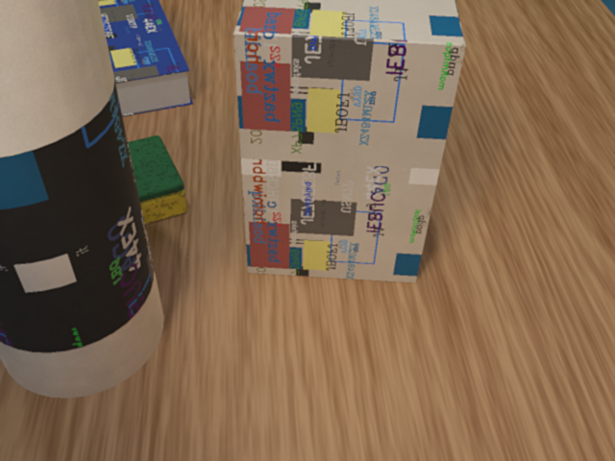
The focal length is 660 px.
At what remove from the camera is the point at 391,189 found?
13.73 inches

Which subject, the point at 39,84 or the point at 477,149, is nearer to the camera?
the point at 39,84

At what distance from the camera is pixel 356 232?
14.67 inches

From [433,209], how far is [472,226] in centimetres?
2.8

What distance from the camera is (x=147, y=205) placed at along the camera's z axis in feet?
1.375

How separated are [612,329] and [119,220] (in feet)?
0.914

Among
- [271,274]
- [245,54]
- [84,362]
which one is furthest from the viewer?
[271,274]

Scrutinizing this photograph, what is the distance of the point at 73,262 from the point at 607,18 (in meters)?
0.587

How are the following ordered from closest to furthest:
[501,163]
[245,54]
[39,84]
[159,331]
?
[39,84], [245,54], [159,331], [501,163]

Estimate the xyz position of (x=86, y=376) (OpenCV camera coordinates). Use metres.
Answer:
(-0.110, 0.072, 0.329)

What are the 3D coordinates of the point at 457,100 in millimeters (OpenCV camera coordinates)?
(123, -107, 543)

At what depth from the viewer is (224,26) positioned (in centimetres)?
62.2

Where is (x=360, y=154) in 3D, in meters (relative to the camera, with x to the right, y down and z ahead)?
(0.027, -0.038, 0.334)

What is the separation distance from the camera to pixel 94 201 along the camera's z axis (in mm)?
268

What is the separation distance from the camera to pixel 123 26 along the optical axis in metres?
0.554

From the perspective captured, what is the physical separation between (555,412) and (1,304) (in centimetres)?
27.3

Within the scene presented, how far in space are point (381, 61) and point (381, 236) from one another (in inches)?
4.36

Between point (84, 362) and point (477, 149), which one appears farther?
point (477, 149)

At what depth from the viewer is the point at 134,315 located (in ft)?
1.074

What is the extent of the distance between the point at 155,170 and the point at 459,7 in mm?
388

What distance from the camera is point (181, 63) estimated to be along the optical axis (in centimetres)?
51.4

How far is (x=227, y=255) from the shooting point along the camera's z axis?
1.354 feet
